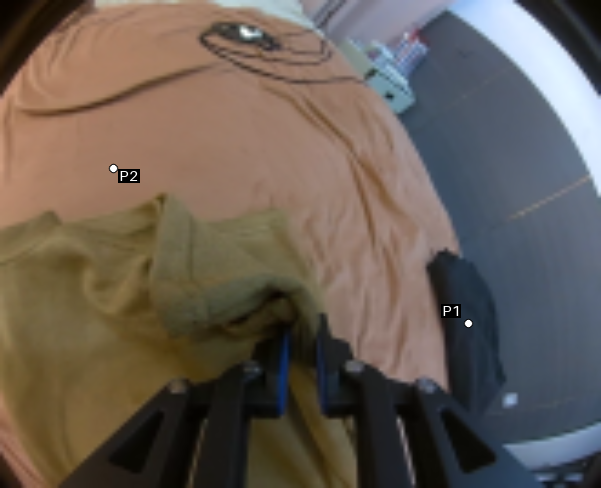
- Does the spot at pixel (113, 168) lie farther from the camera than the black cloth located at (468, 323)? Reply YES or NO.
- NO.
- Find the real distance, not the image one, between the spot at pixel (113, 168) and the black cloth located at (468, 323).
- Approximately 47.7 centimetres.
